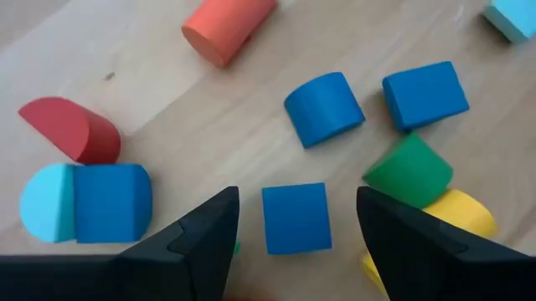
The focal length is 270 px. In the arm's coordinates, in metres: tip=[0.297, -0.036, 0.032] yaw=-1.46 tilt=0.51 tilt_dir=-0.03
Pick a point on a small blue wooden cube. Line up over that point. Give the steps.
Small blue wooden cube: at (295, 217)
Where the gripper would land: (289, 199)
Gap right in the picture ~ 0.003 m
Gap up in the picture ~ -0.008 m
Picture right, in the arm's axes = (cos(yaw), sin(yaw)) = (cos(-1.46), sin(-1.46)) = (0.111, -0.994)
Picture up, in the arm's axes = (-sin(yaw), cos(yaw)) = (0.994, 0.111)
Move = gap right * picture right + gap up * picture up = 0.003 * (0.111, -0.994) + (-0.008) * (0.994, 0.111) = (-0.008, -0.004) m
Goal = tip + move = (0.297, -0.036) + (-0.008, -0.004) = (0.289, -0.040) m
Distance to move = sqrt((-0.008)**2 + (-0.004)**2) = 0.009 m
Lined up to begin with (within 0.02 m)? 0.009 < 0.02, so yes
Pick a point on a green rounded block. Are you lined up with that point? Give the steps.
Green rounded block: at (410, 169)
Where the gripper would land: (289, 199)
Gap right in the picture ~ 0.064 m
Gap up in the picture ~ 0.015 m
Picture right, in the arm's axes = (cos(yaw), sin(yaw)) = (cos(-1.46), sin(-1.46)) = (0.111, -0.994)
Picture up, in the arm's axes = (-sin(yaw), cos(yaw)) = (0.994, 0.111)
Move = gap right * picture right + gap up * picture up = 0.064 * (0.111, -0.994) + 0.015 * (0.994, 0.111) = (0.022, -0.062) m
Goal = tip + move = (0.297, -0.036) + (0.022, -0.062) = (0.319, -0.098) m
Distance to move = sqrt(0.022**2 + (-0.062)**2) = 0.066 m
Lined up (within 0.02 m)? 0.066 >= 0.02, so no
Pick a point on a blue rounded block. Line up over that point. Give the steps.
Blue rounded block: at (325, 107)
Where the gripper would land: (289, 199)
Gap right in the picture ~ 0.020 m
Gap up in the picture ~ 0.047 m
Picture right, in the arm's axes = (cos(yaw), sin(yaw)) = (cos(-1.46), sin(-1.46)) = (0.111, -0.994)
Picture up, in the arm's axes = (-sin(yaw), cos(yaw)) = (0.994, 0.111)
Move = gap right * picture right + gap up * picture up = 0.020 * (0.111, -0.994) + 0.047 * (0.994, 0.111) = (0.049, -0.015) m
Goal = tip + move = (0.297, -0.036) + (0.049, -0.015) = (0.346, -0.051) m
Distance to move = sqrt(0.049**2 + (-0.015)**2) = 0.051 m
Lined up to begin with (within 0.02 m)? 0.051 >= 0.02, so no
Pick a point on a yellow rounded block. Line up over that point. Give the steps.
Yellow rounded block: at (457, 216)
Where the gripper would land: (289, 199)
Gap right in the picture ~ 0.082 m
Gap up in the picture ~ -0.008 m
Picture right, in the arm's axes = (cos(yaw), sin(yaw)) = (cos(-1.46), sin(-1.46)) = (0.111, -0.994)
Picture up, in the arm's axes = (-sin(yaw), cos(yaw)) = (0.994, 0.111)
Move = gap right * picture right + gap up * picture up = 0.082 * (0.111, -0.994) + (-0.008) * (0.994, 0.111) = (0.001, -0.082) m
Goal = tip + move = (0.297, -0.036) + (0.001, -0.082) = (0.298, -0.118) m
Distance to move = sqrt(0.001**2 + (-0.082)**2) = 0.082 m
Lined up to begin with (within 0.02 m)? 0.082 >= 0.02, so no
